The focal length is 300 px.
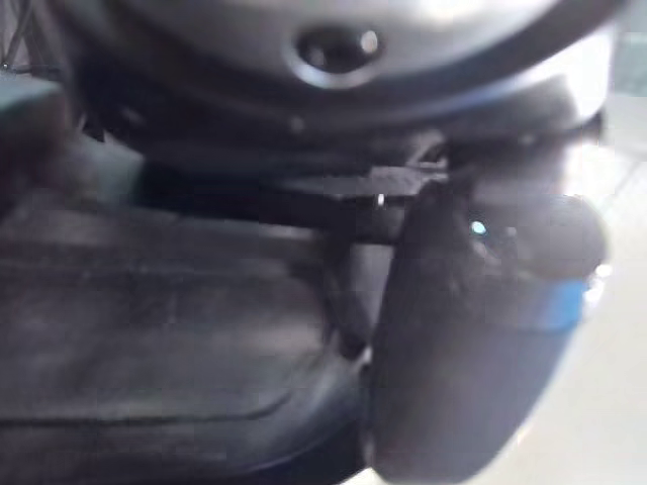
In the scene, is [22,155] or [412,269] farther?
[22,155]

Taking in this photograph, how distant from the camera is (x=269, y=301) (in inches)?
3.37

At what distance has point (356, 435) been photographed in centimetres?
10.0

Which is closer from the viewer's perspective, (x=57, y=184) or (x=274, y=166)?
(x=274, y=166)

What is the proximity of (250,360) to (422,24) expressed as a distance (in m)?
0.091

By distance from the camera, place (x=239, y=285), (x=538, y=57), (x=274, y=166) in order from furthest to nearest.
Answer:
(x=239, y=285) > (x=274, y=166) > (x=538, y=57)

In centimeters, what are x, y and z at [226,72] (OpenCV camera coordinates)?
(-1.7, -2.9, 4.7)

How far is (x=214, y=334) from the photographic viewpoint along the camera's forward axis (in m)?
0.089

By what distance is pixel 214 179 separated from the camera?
7.2cm

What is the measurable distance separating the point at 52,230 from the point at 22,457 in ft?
0.209

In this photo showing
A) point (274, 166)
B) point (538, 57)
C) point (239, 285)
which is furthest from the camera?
point (239, 285)

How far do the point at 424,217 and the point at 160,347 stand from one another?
8.3 cm

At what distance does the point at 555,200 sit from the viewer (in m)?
0.047

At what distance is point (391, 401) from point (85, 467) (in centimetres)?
9.2

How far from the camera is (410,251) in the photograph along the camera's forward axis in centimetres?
5.5

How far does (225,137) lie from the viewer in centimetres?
5.8

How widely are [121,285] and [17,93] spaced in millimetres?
55

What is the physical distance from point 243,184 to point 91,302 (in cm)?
5.7

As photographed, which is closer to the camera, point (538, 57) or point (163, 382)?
point (538, 57)

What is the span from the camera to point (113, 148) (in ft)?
0.306

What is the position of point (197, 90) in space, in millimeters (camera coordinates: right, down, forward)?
(-23, -27, 49)

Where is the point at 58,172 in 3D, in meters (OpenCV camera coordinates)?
(-0.082, -0.026, 0.088)

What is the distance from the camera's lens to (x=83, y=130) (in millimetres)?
91
